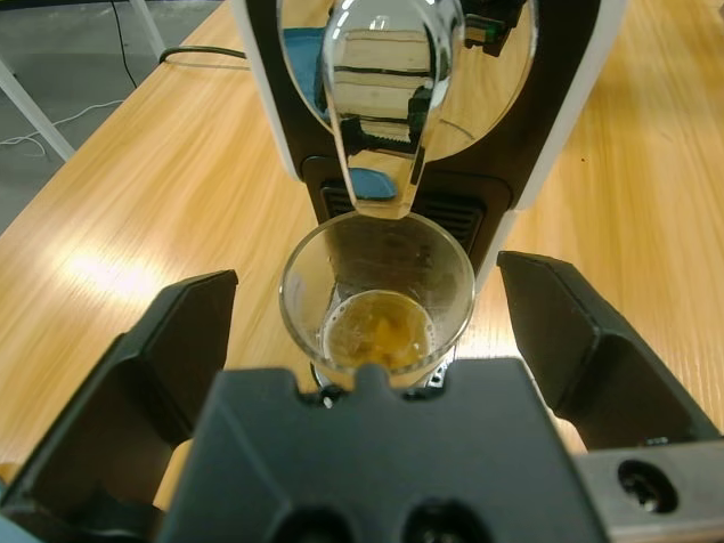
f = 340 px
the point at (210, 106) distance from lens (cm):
38.7
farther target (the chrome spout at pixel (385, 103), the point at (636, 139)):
point at (636, 139)
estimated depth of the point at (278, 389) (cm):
5.3
